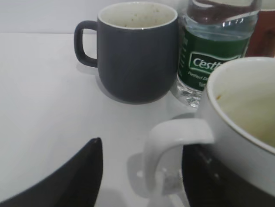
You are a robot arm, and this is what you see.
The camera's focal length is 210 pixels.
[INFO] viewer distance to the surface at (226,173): 3.3 inches
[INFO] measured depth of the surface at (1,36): 14.2 inches
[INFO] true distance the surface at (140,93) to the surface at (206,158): 5.1 inches
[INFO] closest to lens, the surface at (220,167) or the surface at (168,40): the surface at (220,167)
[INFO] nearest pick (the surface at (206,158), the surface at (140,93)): the surface at (206,158)
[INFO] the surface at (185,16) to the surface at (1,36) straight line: 12.8 inches
